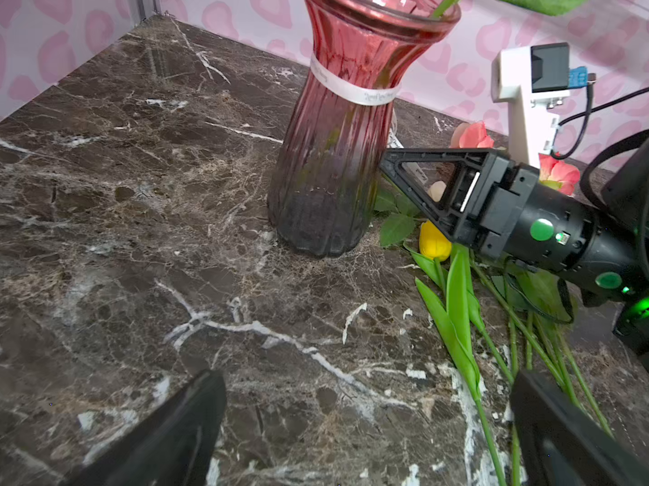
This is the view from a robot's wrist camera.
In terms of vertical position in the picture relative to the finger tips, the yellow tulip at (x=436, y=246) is further up.
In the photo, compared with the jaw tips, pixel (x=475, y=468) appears lower.
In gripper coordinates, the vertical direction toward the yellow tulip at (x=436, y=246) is down.
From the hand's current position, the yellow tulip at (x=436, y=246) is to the right.
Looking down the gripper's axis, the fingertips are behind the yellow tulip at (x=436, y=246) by 20.8 cm.
